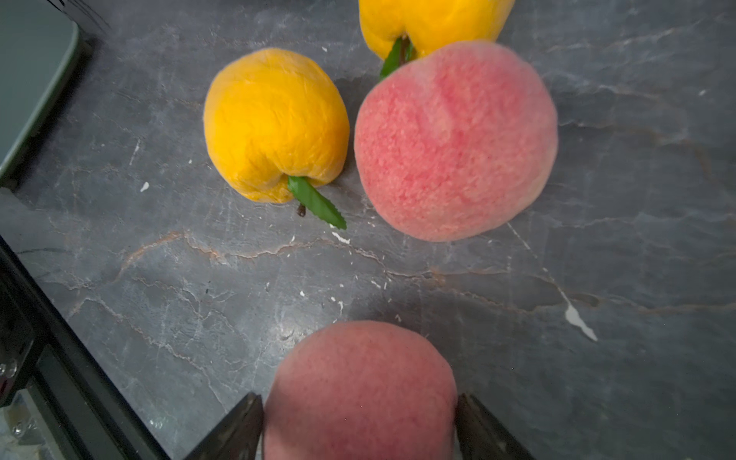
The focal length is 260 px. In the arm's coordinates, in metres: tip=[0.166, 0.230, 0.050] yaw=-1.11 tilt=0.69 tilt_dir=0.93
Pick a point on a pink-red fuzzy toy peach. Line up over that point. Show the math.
Pink-red fuzzy toy peach: at (456, 127)
Spot straight below the gripper: (374, 378)
Error right in the image ~ 0.032 m
Error up in the image ~ 0.079 m
Image right, in the arm's axes = (cos(yaw), sin(yaw)) = (cos(-1.11), sin(-1.11)) = (0.445, -0.896)
Image up, in the arm's axes = (-sin(yaw), cos(yaw)) = (0.896, 0.445)
Move = error right * image right + error up * image up = 0.032 * (0.445, -0.896) + 0.079 * (0.896, 0.445) = (0.085, 0.006) m
Target = tip + move = (0.166, 0.230) + (0.085, 0.006) = (0.251, 0.236) m
Distance to move = sqrt(0.085**2 + 0.006**2) = 0.085 m
Lined up before the move (within 0.02 m)? 0.085 >= 0.02, so no
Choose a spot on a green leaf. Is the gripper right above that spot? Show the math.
Green leaf: at (305, 192)
Spot straight below the gripper: (374, 378)
Error right in the image ~ -0.046 m
Error up in the image ~ 0.075 m
Image right, in the arm's axes = (cos(yaw), sin(yaw)) = (cos(-1.11), sin(-1.11)) = (0.445, -0.896)
Image up, in the arm's axes = (-sin(yaw), cos(yaw)) = (0.896, 0.445)
Move = error right * image right + error up * image up = -0.046 * (0.445, -0.896) + 0.075 * (0.896, 0.445) = (0.047, 0.075) m
Target = tip + move = (0.166, 0.230) + (0.047, 0.075) = (0.213, 0.305) m
Distance to move = sqrt(0.047**2 + 0.075**2) = 0.089 m
Lined up (within 0.02 m)? 0.089 >= 0.02, so no
